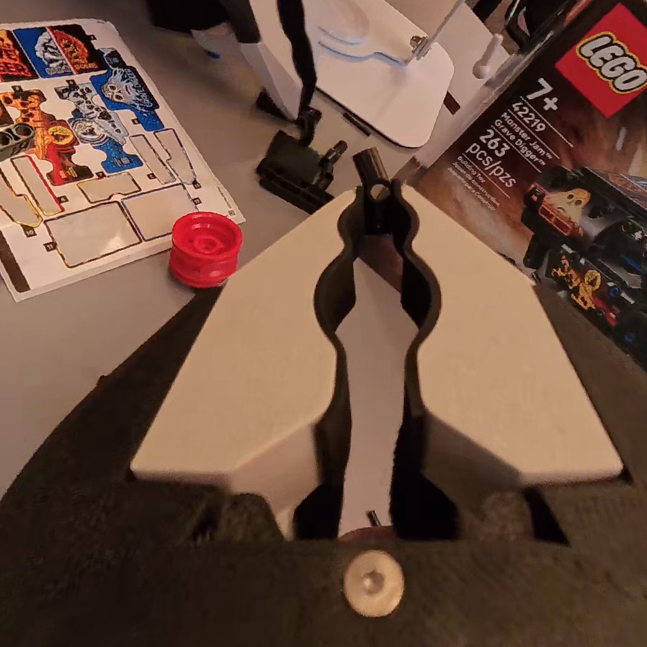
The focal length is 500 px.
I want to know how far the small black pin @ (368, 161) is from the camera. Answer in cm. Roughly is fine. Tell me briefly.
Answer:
Seen from the camera, the small black pin @ (368, 161) lies at a depth of 14 cm.
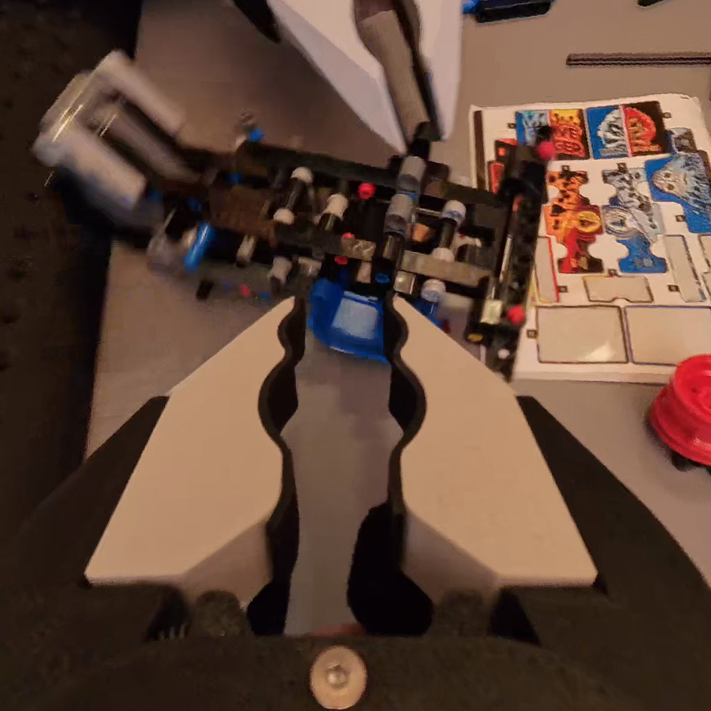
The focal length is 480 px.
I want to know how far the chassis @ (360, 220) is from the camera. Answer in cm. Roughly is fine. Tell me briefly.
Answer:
Seen from the camera, the chassis @ (360, 220) lies at a depth of 16 cm.
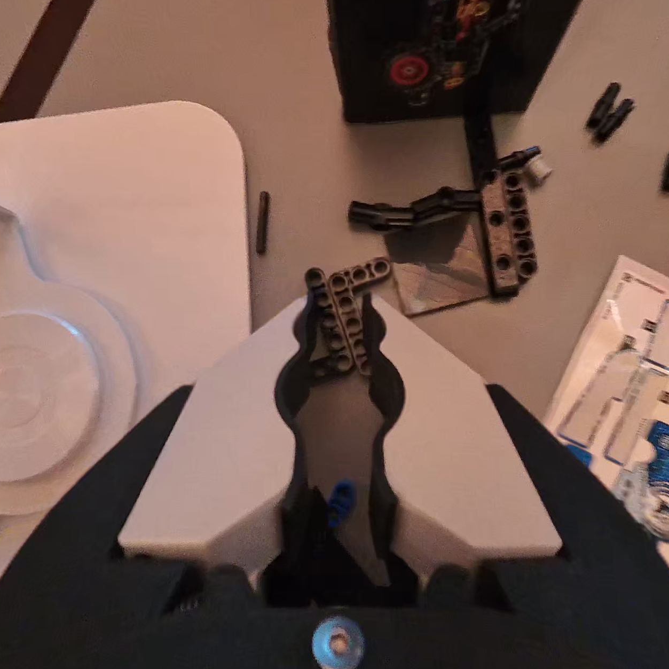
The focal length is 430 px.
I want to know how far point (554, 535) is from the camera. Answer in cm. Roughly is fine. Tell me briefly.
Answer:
Seen from the camera, point (554, 535) lies at a depth of 6 cm.
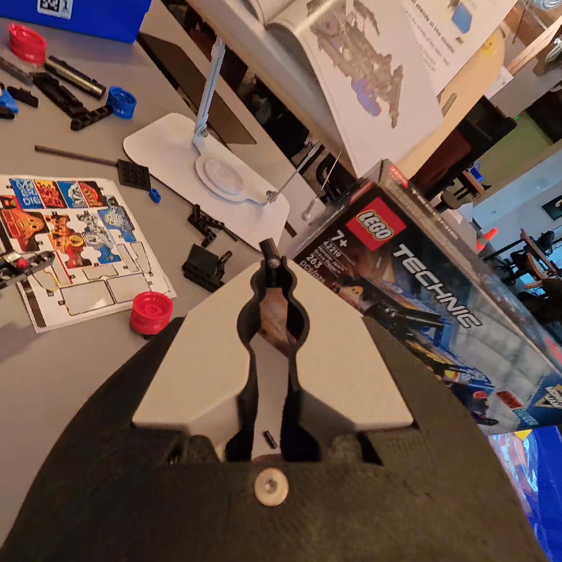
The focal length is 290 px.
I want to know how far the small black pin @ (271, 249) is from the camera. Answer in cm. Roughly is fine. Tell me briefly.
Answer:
Seen from the camera, the small black pin @ (271, 249) lies at a depth of 15 cm.
